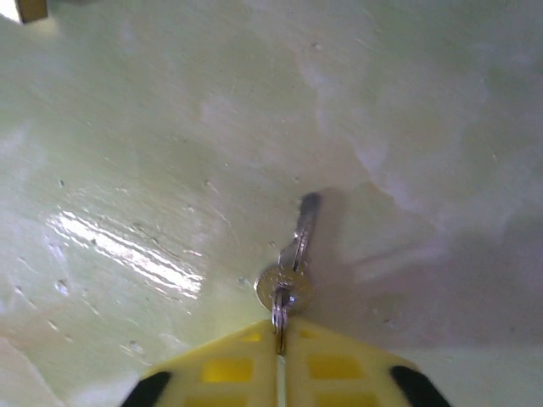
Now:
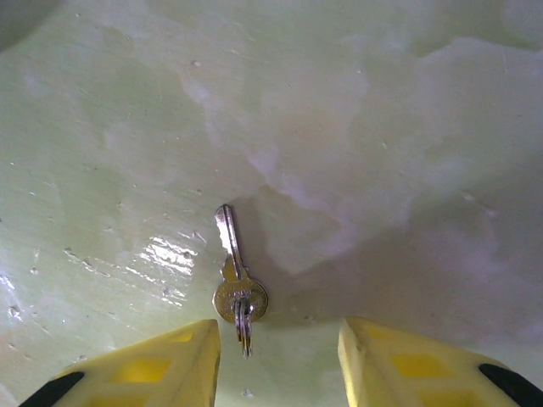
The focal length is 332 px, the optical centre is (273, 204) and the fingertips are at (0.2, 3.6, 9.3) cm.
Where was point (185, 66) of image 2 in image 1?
[304, 47]
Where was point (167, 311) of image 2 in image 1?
[235, 302]
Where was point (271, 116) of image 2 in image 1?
[386, 112]
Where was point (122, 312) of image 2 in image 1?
[187, 298]
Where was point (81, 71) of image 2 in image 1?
[187, 34]
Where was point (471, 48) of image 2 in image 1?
out of view
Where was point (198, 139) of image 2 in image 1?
[306, 125]
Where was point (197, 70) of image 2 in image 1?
[316, 53]
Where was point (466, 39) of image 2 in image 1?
out of view
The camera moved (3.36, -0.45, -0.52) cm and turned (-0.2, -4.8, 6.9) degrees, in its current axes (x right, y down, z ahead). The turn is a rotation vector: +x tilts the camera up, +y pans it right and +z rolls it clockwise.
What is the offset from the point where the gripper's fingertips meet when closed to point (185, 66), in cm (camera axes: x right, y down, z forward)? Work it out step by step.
Same point in image 1: (304, 47)
Lens distortion: small
Without the rotation = (304, 47) rotated by (0.2, 4.8, -6.9) degrees = (313, 40)
Shift in x = 313 − 185 = 128 px
Pixels from centre = 313 − 273 = 40 px
Depth = (focal length × move right − pixels from centre × move ahead) / shift = (332 × 3.36 − 40 × (-0.52)) / 128 = (1115.52 − (-20.8)) / 128 = 1136.32 / 128 = 8.9 cm
Right of the camera = (x − centre x) × depth / focal length = (185 − 273) × 8.9 / 332 = -2.4 cm
Down from the camera = (y − centre y) × depth / focal length = (66 − 204) × 8.9 / 332 = -3.7 cm
From the fingertips = (right, down, depth) − fingertips = (-2.4, -3.7, 8.9) − (0.2, 3.6, 9.3) = (-2.6, -7.3, -0.4) cm
Between the fingers? no
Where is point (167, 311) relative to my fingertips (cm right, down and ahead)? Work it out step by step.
Same point in image 1: (235, 302)
Lens distortion: small
Without the rotation = (235, 302) rotated by (0.2, 4.8, -6.9) degrees = (275, 302)
Shift in x = 275 − 167 = 108 px
Pixels from centre = 275 − 273 = 2 px
Depth = (focal length × move right − pixels from centre × move ahead) / shift = (332 × 3.36 − 2 × (-0.52)) / 108 = (1115.52 − (-1.04)) / 108 = 1116.56 / 108 = 10.3 cm
Right of the camera = (x − centre x) × depth / focal length = (167 − 273) × 10.3 / 332 = -3.3 cm
Down from the camera = (y − centre y) × depth / focal length = (311 − 204) × 10.3 / 332 = 3.3 cm
From the fingertips = (right, down, depth) − fingertips = (-3.3, 3.3, 10.3) − (0.2, 3.6, 9.3) = (-3.5, -0.3, 1.0) cm
Between the fingers? maybe
